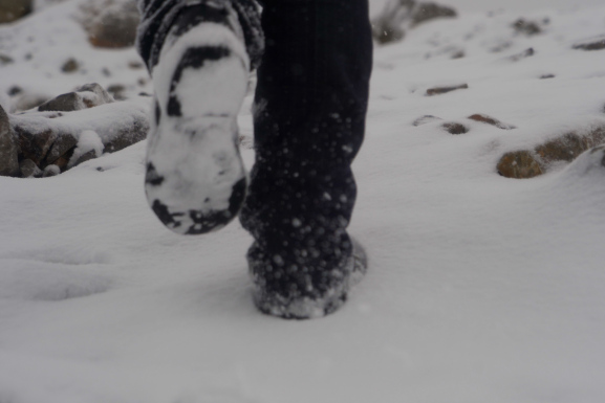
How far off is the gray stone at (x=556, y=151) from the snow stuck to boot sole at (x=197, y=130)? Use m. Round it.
roughly 0.88 m
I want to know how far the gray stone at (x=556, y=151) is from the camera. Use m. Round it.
That's 1.34 m.
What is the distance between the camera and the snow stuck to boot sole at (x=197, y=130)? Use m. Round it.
Estimated at 0.73 m.
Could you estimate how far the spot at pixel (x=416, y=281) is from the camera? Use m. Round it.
Maybe 0.90 m.
